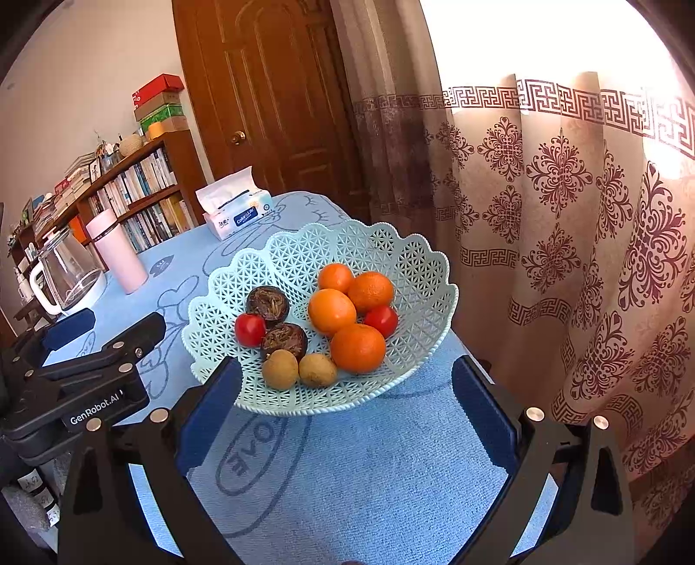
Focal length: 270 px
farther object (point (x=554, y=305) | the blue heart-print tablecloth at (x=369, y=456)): point (x=554, y=305)
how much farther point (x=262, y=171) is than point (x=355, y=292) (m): 1.003
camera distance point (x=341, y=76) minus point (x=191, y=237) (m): 0.473
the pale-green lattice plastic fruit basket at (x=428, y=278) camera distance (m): 0.213
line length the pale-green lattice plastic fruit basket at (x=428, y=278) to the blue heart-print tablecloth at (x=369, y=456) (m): 0.143
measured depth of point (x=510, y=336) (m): 0.483
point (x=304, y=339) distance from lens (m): 0.204
